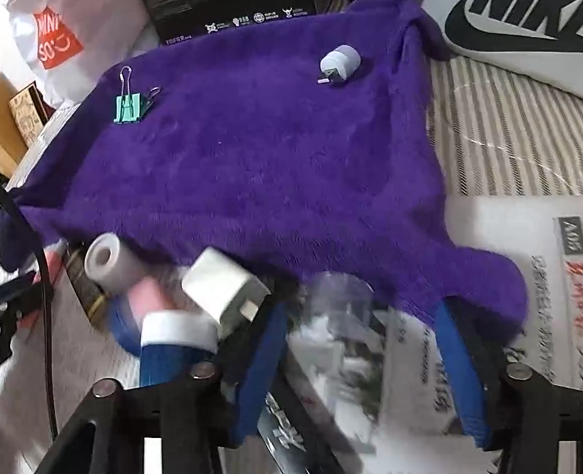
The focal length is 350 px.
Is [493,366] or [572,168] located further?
[572,168]

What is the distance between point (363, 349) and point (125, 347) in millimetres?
117

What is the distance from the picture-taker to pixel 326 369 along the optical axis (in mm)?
138

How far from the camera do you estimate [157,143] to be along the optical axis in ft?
0.848

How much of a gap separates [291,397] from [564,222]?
14.7cm

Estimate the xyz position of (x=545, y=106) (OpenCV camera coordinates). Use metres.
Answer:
(0.168, -0.088, 0.174)

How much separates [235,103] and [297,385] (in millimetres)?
208

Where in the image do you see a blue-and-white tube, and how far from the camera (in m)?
[171, 348], 0.129 m

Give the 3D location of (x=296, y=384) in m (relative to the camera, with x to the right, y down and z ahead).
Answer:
(0.000, 0.063, 0.139)

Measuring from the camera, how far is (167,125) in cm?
26.9

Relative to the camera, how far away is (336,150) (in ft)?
0.639

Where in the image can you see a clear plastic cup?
(337,299)

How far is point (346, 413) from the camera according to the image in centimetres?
12.6

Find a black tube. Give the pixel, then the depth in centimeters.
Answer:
(297, 442), 11.6 centimeters

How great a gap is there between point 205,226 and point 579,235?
0.570ft

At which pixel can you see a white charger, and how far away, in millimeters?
(224, 285), 144 millimeters

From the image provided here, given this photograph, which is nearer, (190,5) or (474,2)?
(474,2)

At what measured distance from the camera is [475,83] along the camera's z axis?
20.4 cm

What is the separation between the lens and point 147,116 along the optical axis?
29.2 centimetres

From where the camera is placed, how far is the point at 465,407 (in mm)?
70

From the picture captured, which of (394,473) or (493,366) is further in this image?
(394,473)
